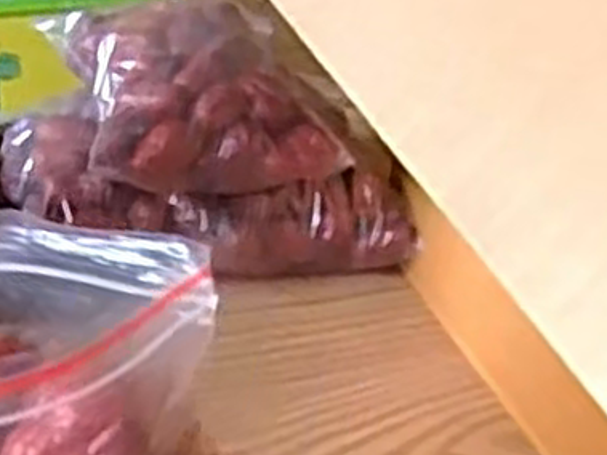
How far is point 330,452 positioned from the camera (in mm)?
507

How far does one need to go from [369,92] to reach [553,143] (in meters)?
0.08

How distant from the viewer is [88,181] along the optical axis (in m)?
0.56

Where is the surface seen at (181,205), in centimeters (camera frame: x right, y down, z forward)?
(-6.1, -1.1, 57.2)

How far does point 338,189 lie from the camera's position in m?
0.59

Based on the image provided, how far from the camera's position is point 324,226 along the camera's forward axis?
0.59 meters

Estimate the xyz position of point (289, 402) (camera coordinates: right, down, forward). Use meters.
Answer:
(-0.007, 0.079, 0.523)

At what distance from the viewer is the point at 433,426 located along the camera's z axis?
537mm

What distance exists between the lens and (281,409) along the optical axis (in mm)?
518

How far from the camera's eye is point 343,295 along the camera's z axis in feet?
2.01

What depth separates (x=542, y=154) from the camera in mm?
332

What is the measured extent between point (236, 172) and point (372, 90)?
0.574ft

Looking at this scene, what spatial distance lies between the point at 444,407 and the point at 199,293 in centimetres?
31.5

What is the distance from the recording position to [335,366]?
21.82 inches

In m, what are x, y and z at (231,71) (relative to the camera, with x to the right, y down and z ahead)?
(-0.035, -0.076, 0.556)
